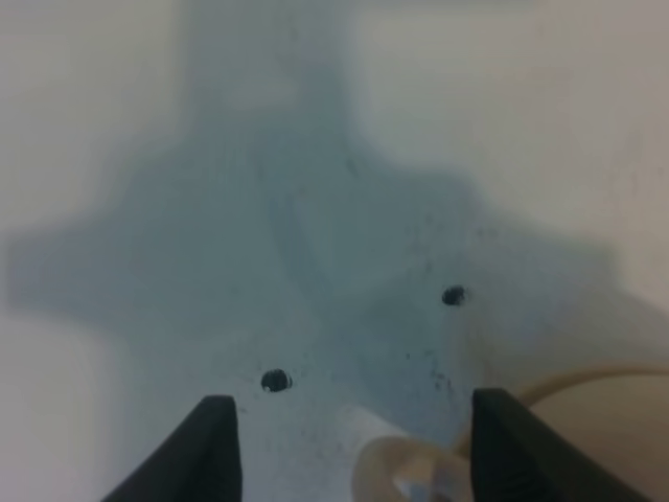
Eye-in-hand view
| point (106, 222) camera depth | 18.9 cm |
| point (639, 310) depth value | 17.4 cm |
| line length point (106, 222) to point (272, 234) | 5.0 cm |
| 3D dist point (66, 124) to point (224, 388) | 9.1 cm |
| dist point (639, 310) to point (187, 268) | 12.7 cm |
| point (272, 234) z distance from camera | 18.4 cm |
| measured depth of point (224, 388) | 18.4 cm |
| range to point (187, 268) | 18.6 cm |
